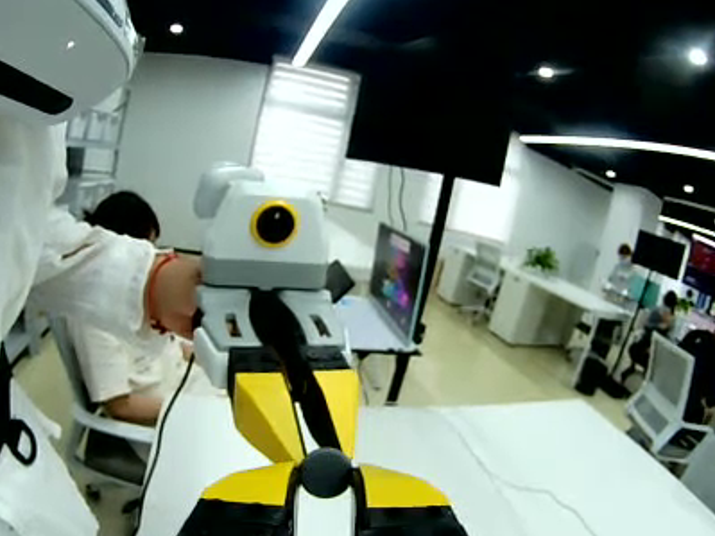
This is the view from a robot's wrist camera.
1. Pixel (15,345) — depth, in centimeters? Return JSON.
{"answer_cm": 132.7}
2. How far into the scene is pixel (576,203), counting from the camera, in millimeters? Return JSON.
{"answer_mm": 5587}
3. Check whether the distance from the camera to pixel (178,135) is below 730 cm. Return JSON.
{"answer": true}
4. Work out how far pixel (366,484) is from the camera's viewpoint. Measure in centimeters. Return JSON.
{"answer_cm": 9.1}
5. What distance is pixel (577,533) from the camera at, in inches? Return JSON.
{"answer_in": 18.6}
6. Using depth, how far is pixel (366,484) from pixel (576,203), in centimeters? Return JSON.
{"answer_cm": 672.0}
